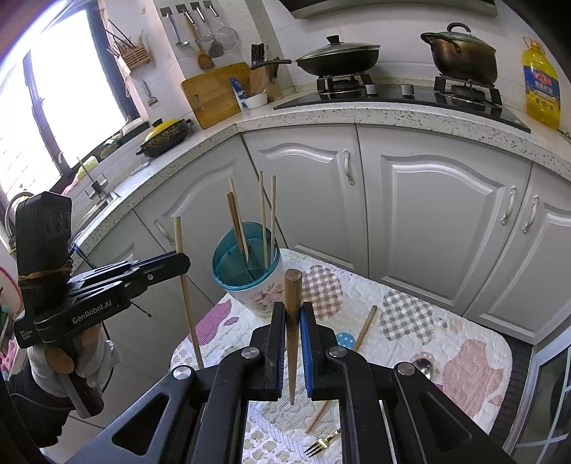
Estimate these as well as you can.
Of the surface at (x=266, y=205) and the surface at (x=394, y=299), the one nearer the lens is the surface at (x=394, y=299).
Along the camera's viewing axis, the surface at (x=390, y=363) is 28.2 cm out.
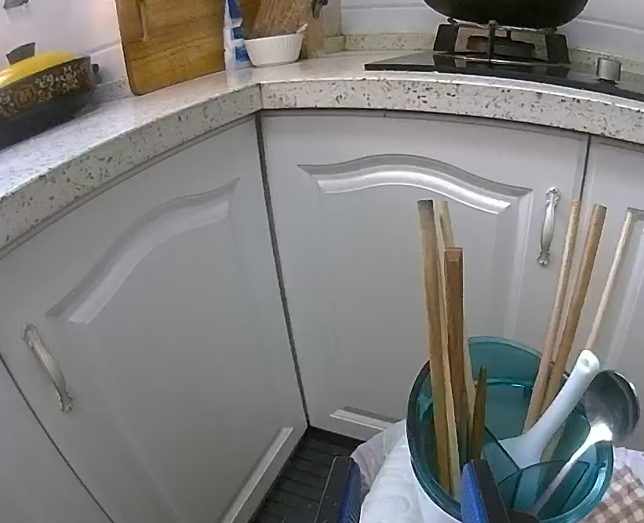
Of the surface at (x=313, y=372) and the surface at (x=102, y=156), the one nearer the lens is the surface at (x=102, y=156).
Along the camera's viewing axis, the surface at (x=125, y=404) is 53.1 cm out.
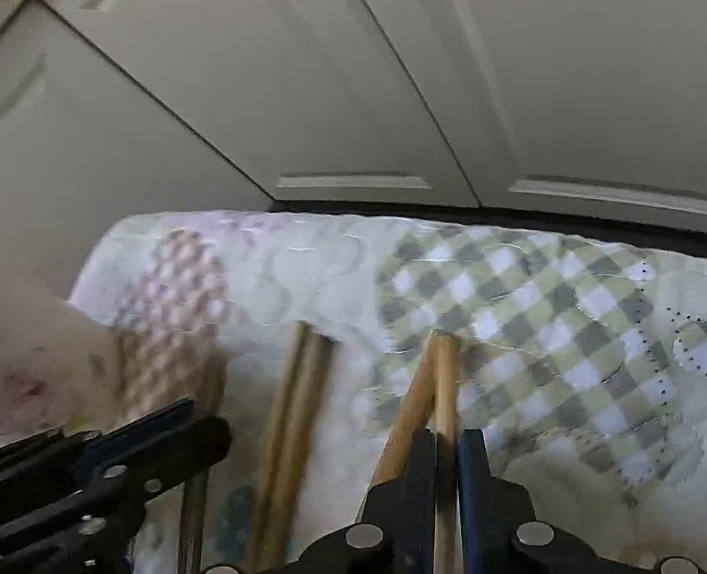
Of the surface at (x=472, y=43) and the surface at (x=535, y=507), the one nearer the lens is the surface at (x=535, y=507).
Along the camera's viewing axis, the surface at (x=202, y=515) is 17.5 cm out.
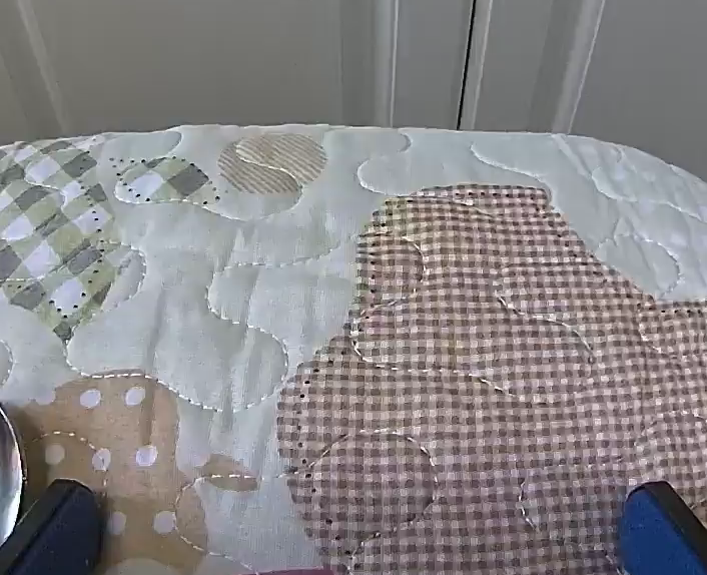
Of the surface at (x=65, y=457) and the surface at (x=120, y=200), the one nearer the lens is the surface at (x=65, y=457).
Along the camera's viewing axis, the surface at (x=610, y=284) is 13.7 cm out.
